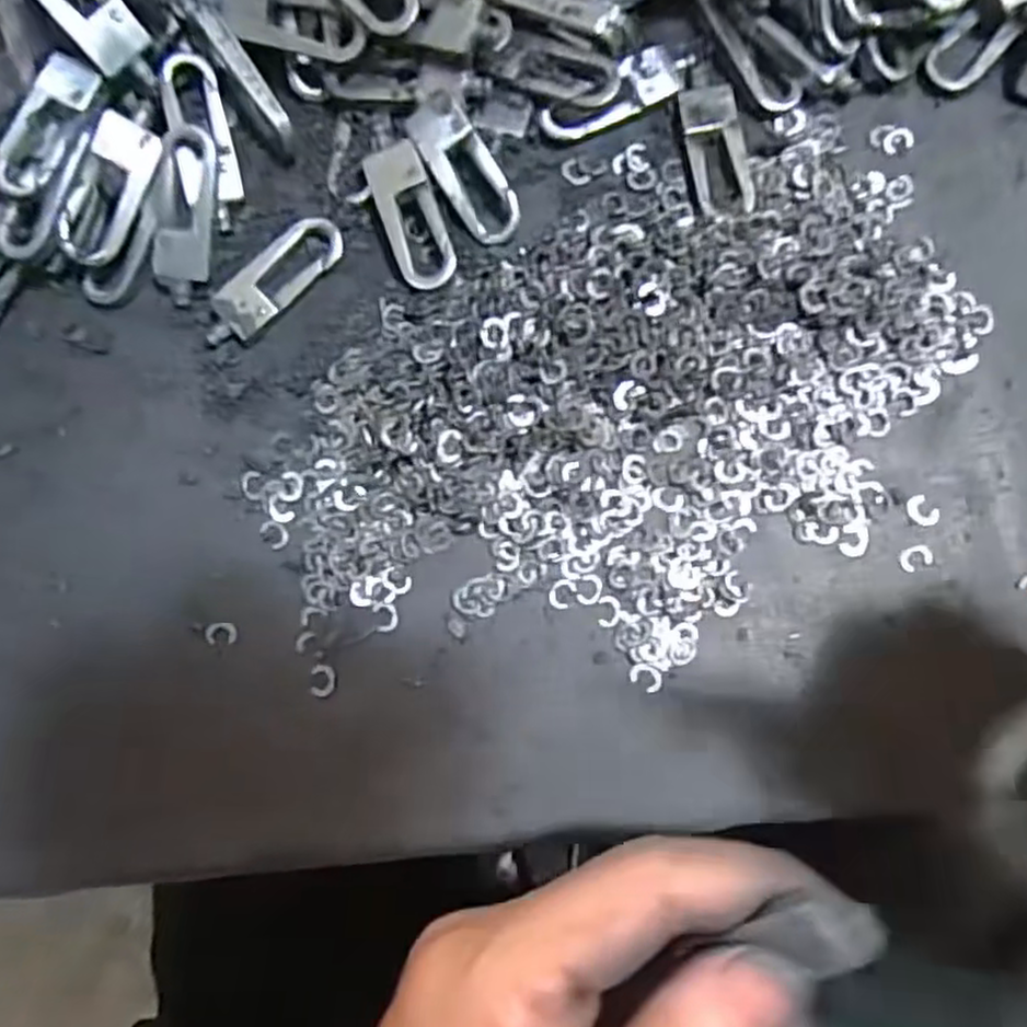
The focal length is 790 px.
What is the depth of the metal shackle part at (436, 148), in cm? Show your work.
Edges: (423, 103), (509, 240)
True size ≈ 4.2 cm
Apparent size = √((509 - 423)² + (240 - 103)²) = 162 px
Distance from the camera = focal length × true size / apparent size = 790 × 4.2 / 162 = 20.5 cm
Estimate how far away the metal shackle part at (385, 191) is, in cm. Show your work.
Edges: (385, 148), (436, 289)
True size ≈ 3.9 cm
Apparent size = √((436 - 385)² + (289 - 148)²) = 150 px
Distance from the camera = focal length × true size / apparent size = 790 × 3.9 / 150 = 20.5 cm
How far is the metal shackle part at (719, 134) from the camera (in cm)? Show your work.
Edges: (699, 80), (727, 211)
True size ≈ 3.6 cm
Apparent size = √((727 - 699)² + (211 - 80)²) = 134 px
Distance from the camera = focal length × true size / apparent size = 790 × 3.6 / 134 = 21.2 cm
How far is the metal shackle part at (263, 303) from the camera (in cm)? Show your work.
Edges: (206, 341), (337, 227)
True size ≈ 4.6 cm
Apparent size = √((337 - 206)² + (341 - 227)²) = 174 px
Distance from the camera = focal length × true size / apparent size = 790 × 4.6 / 174 = 20.9 cm
